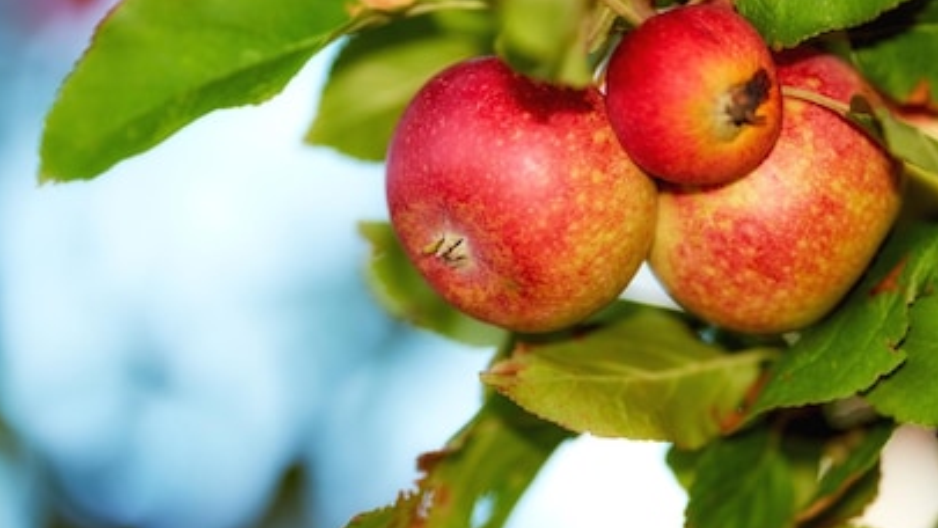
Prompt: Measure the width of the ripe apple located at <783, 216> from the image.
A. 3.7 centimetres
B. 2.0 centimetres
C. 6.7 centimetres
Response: C

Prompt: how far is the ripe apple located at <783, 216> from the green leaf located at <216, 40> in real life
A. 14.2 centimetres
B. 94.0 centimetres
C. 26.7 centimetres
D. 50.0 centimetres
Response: A

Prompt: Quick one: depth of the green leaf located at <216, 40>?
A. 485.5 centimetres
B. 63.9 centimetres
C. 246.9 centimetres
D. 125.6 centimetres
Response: B

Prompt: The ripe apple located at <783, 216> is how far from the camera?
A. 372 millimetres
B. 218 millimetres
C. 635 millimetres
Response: C

